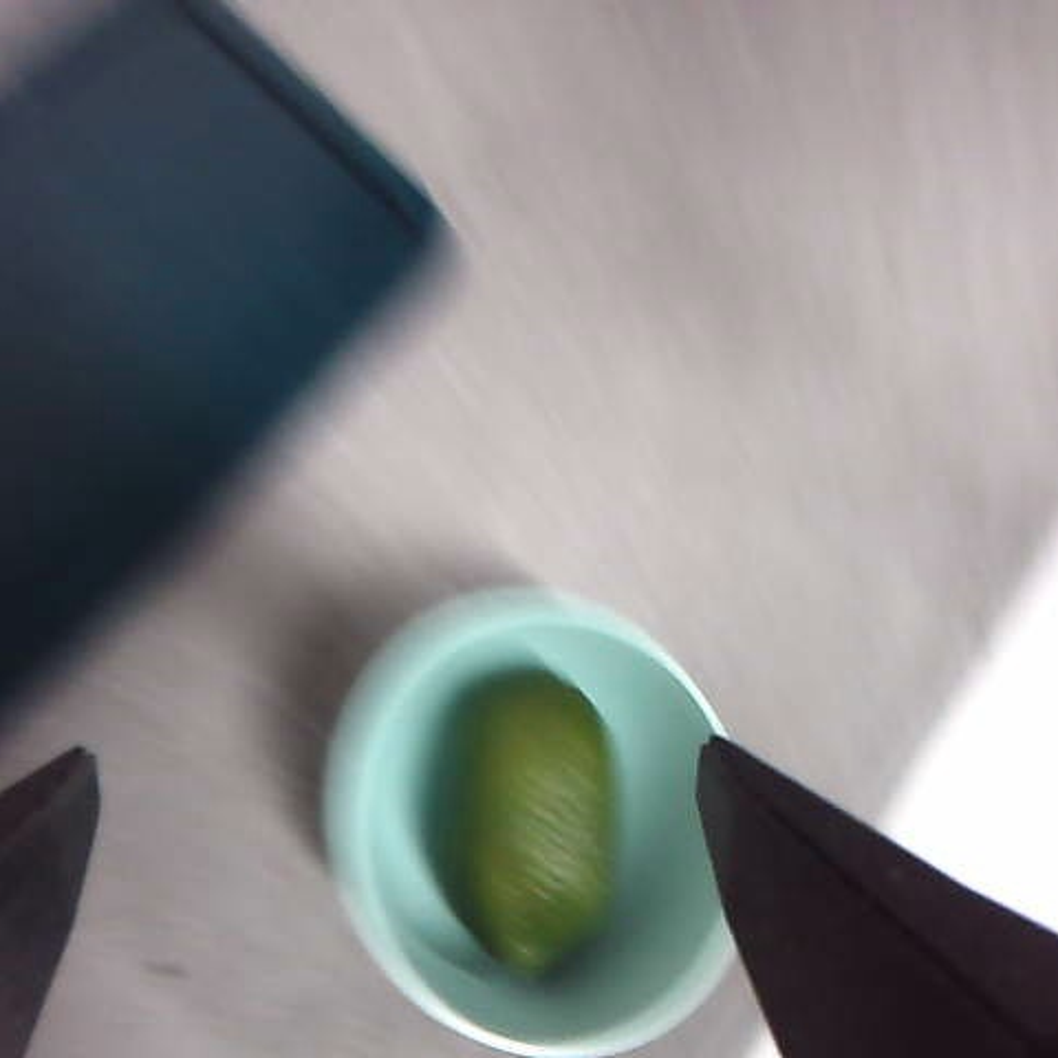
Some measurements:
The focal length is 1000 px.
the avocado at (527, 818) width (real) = 47 mm.
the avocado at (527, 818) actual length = 86 mm.
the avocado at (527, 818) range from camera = 291 mm.
